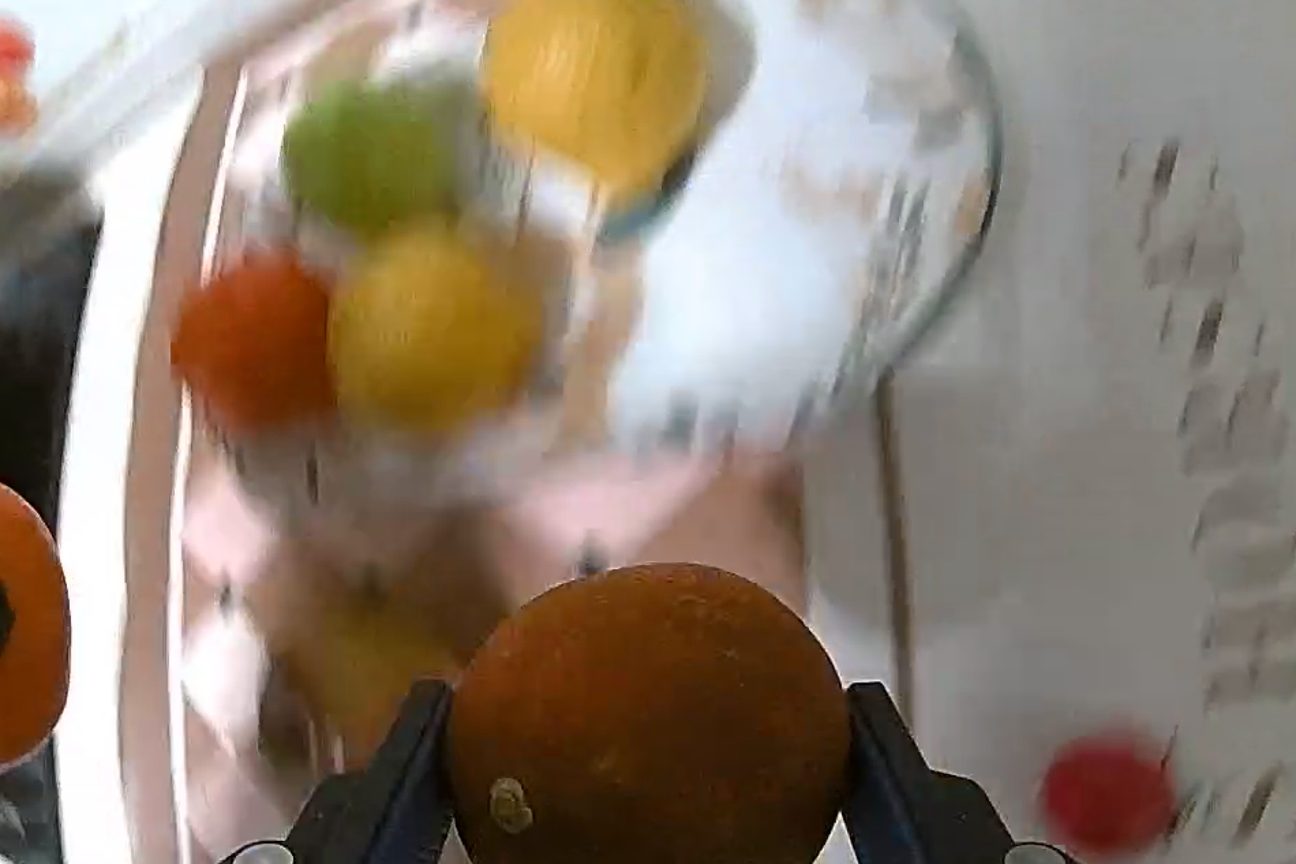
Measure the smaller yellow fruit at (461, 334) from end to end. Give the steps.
True span ≈ 5.8 cm
Edge pixels: (331, 310), (538, 348)
Apparent span = √((538 − 331)² + (348 − 310)²) = 210 px
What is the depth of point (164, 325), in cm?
35.4
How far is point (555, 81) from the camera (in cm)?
19.1
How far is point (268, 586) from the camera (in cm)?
28.9
